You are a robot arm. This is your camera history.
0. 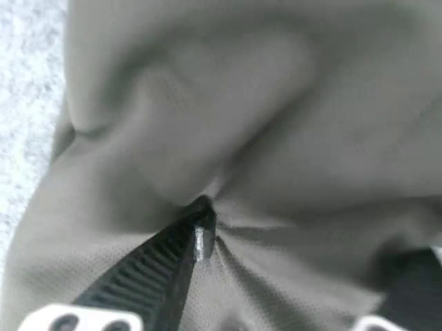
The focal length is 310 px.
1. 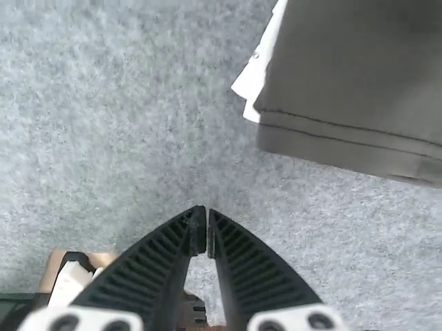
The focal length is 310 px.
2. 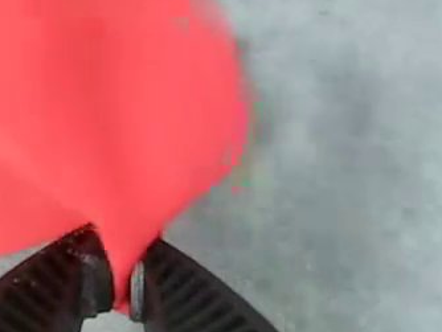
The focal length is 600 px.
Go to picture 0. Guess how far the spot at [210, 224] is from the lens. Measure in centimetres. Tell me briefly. It's about 12.2 cm away.
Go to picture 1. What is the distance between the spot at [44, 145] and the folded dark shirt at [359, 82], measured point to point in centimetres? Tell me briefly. Roughly 19.9 cm.
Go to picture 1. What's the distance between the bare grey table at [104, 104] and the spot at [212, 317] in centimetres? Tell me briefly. Approximately 20.9 cm.
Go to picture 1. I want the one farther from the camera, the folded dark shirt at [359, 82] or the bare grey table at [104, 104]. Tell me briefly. The bare grey table is deeper.
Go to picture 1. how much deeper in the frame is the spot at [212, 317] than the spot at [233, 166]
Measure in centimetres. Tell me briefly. Depth difference is 7.5 cm.
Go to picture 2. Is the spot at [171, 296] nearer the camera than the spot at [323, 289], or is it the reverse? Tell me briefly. That would be the spot at [171, 296].
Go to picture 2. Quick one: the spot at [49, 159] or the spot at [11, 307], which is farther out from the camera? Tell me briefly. Farther: the spot at [49, 159]
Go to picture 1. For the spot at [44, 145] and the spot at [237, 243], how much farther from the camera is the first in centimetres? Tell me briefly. My estimate is 10.3 cm.
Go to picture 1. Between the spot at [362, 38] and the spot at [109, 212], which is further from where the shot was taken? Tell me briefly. That would be the spot at [109, 212].
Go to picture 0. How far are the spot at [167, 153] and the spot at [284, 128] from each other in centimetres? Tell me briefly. Estimated: 4.3 cm.
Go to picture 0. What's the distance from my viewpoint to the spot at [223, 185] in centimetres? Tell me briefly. 12.3 cm, roughly.
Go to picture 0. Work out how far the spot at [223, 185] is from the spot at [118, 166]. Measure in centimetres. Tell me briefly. Roughly 4.0 cm.
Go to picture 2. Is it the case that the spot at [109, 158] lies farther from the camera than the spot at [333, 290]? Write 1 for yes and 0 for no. 0
